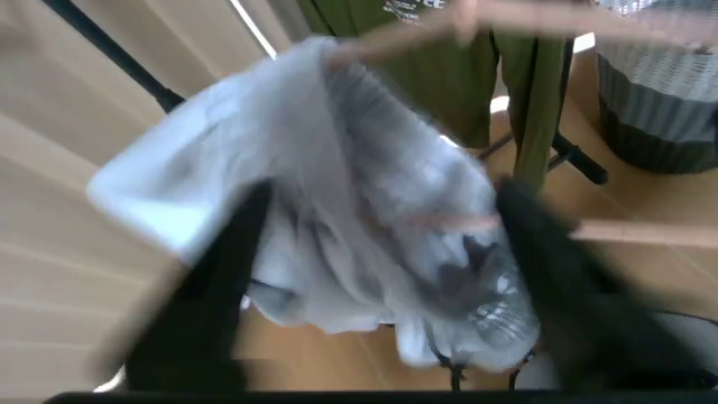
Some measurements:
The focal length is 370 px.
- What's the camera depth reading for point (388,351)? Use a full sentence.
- As far as I can tell, point (388,351) is 106.4 centimetres from the camera.
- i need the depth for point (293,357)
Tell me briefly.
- From the lens, point (293,357) is about 116.1 centimetres away.
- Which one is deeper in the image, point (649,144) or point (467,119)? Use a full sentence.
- Ranking point (467,119) and point (649,144) by depth, the farther comes out as point (649,144).
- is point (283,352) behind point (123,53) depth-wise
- Yes
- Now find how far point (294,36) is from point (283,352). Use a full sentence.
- The real-world distance between point (283,352) and point (294,36) is approximately 94.8 centimetres.
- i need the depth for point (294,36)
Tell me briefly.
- The z-distance from the camera to point (294,36) is 67.2 centimetres.
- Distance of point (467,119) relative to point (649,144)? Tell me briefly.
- The distance of point (649,144) from point (467,119) is about 55.8 centimetres.
